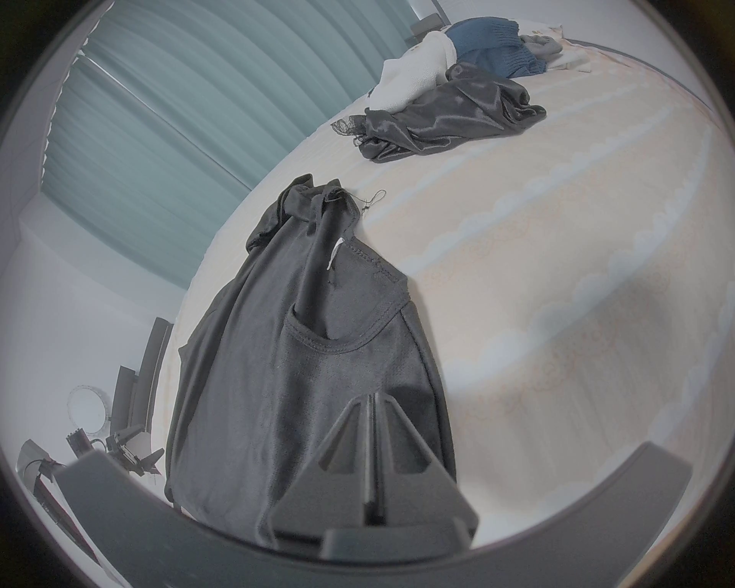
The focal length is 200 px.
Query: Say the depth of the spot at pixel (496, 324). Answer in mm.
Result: Its depth is about 87 millimetres.
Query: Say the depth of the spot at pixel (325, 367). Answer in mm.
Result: Its depth is about 126 millimetres.
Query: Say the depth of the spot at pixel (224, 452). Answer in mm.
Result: Its depth is about 145 millimetres.
